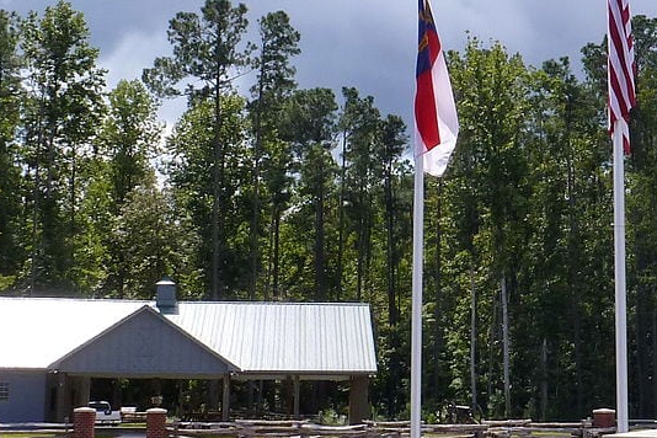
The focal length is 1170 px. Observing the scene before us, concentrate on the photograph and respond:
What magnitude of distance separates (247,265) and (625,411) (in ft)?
170

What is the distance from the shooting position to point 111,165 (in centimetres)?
6673

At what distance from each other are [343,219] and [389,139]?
538cm

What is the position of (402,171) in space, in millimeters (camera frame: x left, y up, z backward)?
(-4553, 2890, -71173)

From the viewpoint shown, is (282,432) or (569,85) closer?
(282,432)

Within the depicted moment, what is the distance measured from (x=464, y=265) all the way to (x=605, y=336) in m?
8.23

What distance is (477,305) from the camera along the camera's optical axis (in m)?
59.8

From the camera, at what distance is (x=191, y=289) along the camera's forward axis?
61.9 meters

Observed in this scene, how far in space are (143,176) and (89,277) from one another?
22.9 feet

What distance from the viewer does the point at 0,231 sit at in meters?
60.7

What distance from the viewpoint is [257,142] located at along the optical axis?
62.2m

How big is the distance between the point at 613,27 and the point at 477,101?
40.1 meters

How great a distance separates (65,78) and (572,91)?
26.4 m

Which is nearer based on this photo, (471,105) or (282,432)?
(282,432)

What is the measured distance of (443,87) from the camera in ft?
46.2

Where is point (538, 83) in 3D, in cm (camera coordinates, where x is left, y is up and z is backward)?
(-1069, 693, -5905)

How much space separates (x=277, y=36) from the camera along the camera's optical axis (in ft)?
204

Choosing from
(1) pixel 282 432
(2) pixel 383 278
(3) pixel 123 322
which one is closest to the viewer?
(1) pixel 282 432

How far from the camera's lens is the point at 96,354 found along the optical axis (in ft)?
132

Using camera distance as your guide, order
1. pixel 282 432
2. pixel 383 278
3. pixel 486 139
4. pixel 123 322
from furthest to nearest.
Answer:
pixel 383 278, pixel 486 139, pixel 123 322, pixel 282 432

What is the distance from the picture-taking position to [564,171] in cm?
5906

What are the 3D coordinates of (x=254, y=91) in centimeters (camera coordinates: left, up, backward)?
(392, 678, -6250)
